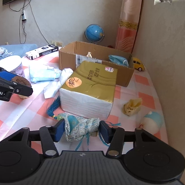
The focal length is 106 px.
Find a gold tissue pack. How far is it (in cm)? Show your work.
Pixel: (90, 88)
Endpoints: (62, 84), (114, 94)
Size in the image = √((114 − 62)² + (94 − 84)²) = 53 px
Real size ≈ 9.3 cm
Depth = focal length × real size ÷ size in the image = 106 × 9.3 ÷ 53 = 18.6 cm
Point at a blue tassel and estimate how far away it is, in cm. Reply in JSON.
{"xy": [53, 105], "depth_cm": 22.0}
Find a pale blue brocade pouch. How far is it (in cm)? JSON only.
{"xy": [80, 128], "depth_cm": 12.7}
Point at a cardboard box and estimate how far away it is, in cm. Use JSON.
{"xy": [70, 56], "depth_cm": 29.0}
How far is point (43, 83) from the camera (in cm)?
27.7
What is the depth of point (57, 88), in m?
0.237
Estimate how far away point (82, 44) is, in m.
0.379
